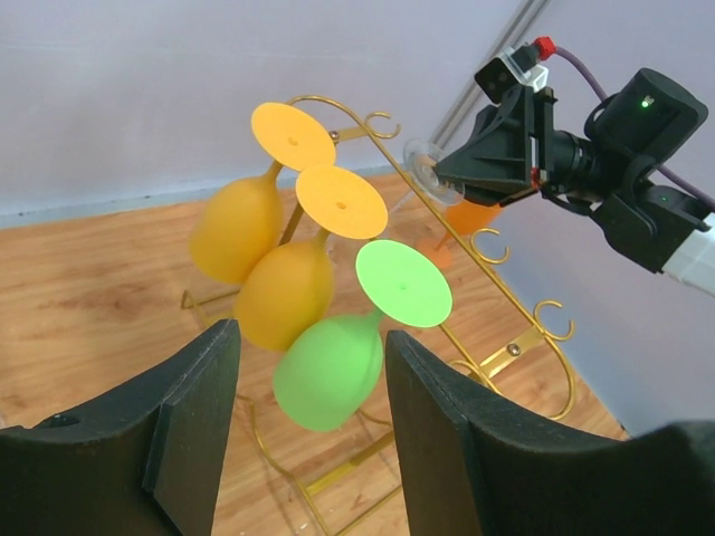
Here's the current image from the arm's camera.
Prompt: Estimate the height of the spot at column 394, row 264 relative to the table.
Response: It's 33.4 cm up.

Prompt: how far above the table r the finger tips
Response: The tips are 44.1 cm up.

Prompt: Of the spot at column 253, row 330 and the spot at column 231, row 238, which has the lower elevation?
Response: The spot at column 253, row 330 is lower.

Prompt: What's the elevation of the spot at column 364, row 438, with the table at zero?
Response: It's 0.0 cm up.

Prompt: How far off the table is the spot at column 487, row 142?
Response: It's 36.9 cm up.

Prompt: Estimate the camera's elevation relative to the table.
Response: It's 56.1 cm up.

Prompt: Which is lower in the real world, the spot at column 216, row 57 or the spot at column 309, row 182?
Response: It's the spot at column 216, row 57.

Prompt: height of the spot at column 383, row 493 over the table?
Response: It's 0.0 cm up.

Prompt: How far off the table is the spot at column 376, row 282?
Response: Its height is 33.5 cm.

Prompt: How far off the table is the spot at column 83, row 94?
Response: It's 17.6 cm up.

